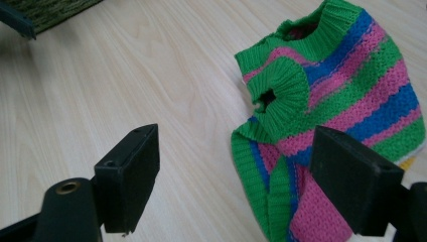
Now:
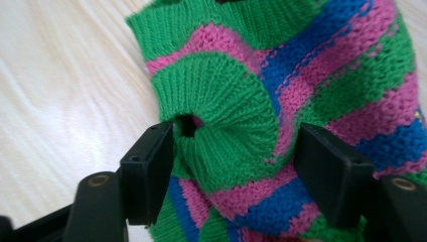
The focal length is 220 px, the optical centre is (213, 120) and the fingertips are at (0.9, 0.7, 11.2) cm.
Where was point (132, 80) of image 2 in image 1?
[231, 90]
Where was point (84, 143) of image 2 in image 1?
[200, 122]
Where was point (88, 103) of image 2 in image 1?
[203, 101]
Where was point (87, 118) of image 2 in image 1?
[202, 109]
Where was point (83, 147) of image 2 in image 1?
[199, 125]
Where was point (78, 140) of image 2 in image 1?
[196, 121]
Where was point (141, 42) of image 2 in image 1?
[242, 65]
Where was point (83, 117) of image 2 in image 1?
[200, 109]
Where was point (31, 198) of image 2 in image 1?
[170, 154]
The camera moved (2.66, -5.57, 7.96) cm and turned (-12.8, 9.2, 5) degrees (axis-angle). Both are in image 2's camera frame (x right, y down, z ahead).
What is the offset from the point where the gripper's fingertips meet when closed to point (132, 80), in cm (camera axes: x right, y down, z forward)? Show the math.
Match in image 1: (231, 90)
Lens distortion: small
Corrected for the turn = (231, 90) rotated by (12.8, -9.2, -5) degrees = (190, 37)
Parallax in x = 190 - 132 = 58 px
Pixels from centre = 190 - 213 = -23 px
Depth = (focal length * move right - pixels from centre * move ahead) / parallax = (220 * 2.66 - (-23) * 7.96) / 58 = (585.2 - (-183.08)) / 58 = 768.28 / 58 = 13.2 cm
Right of the camera = (x - centre x) * depth / focal length = (132 - 213) * 13.2 / 220 = -4.9 cm
Down from the camera = (y - centre y) * depth / focal length = (80 - 120) * 13.2 / 220 = -2.4 cm
From the fingertips = (right, down, depth) - fingertips = (-4.9, -2.4, 13.2) - (0.9, 0.7, 11.2) = (-5.8, -3.1, 2.0) cm
Between the fingers? no
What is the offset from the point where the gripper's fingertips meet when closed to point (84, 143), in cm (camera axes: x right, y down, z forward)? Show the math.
Match in image 1: (200, 122)
Lens distortion: small
Corrected for the turn = (200, 122) rotated by (12.8, -9.2, -5) degrees = (161, 74)
Parallax in x = 161 - 84 = 77 px
Pixels from centre = 161 - 213 = -52 px
Depth = (focal length * move right - pixels from centre * move ahead) / parallax = (220 * 2.66 - (-52) * 7.96) / 77 = (585.2 - (-413.92)) / 77 = 999.12 / 77 = 13.0 cm
Right of the camera = (x - centre x) * depth / focal length = (84 - 213) * 13.0 / 220 = -7.6 cm
Down from the camera = (y - centre y) * depth / focal length = (143 - 120) * 13.0 / 220 = 1.4 cm
From the fingertips = (right, down, depth) - fingertips = (-7.6, 1.4, 13.0) - (0.9, 0.7, 11.2) = (-8.5, 0.7, 1.8) cm
Between the fingers? no
